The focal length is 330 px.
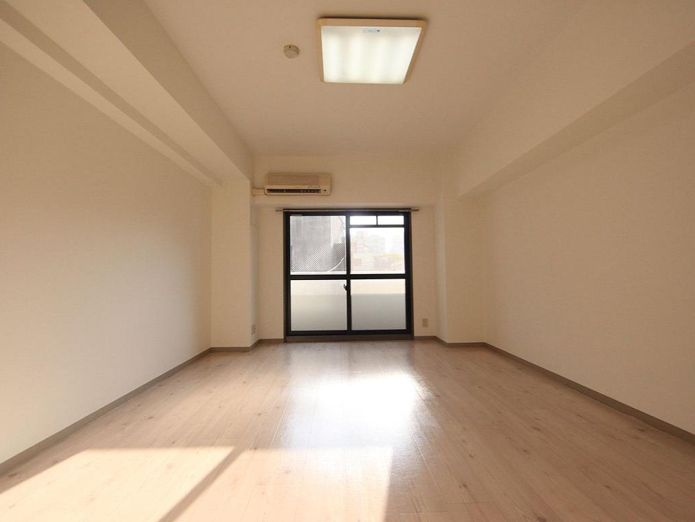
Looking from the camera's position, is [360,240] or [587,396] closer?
[587,396]

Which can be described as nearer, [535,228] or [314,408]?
[314,408]

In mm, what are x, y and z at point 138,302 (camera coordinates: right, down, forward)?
(-1914, 383, 3021)

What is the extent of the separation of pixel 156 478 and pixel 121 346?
4.66ft

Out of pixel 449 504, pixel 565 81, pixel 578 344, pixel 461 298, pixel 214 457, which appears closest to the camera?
pixel 449 504

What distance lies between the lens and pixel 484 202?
4806 millimetres

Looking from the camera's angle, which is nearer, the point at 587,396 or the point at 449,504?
the point at 449,504

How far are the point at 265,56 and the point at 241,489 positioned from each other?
308 cm

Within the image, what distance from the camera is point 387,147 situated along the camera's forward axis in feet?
15.7

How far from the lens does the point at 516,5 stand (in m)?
2.27

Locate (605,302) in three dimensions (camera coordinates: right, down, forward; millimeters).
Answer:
(2078, 331, 2618)

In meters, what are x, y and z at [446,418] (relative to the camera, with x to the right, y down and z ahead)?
(0.73, 1.15, 2.39)

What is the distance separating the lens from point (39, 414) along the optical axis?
201 cm

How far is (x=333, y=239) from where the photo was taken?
541cm

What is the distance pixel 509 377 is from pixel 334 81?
342cm

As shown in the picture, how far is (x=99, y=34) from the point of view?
6.05 ft

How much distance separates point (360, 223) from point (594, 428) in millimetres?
3956

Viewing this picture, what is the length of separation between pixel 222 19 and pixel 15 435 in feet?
9.65

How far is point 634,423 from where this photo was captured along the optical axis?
88.5 inches

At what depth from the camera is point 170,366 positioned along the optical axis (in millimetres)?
3584

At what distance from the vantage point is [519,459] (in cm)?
182

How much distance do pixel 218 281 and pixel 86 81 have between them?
2.92m

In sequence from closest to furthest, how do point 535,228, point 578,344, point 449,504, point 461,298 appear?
point 449,504
point 578,344
point 535,228
point 461,298
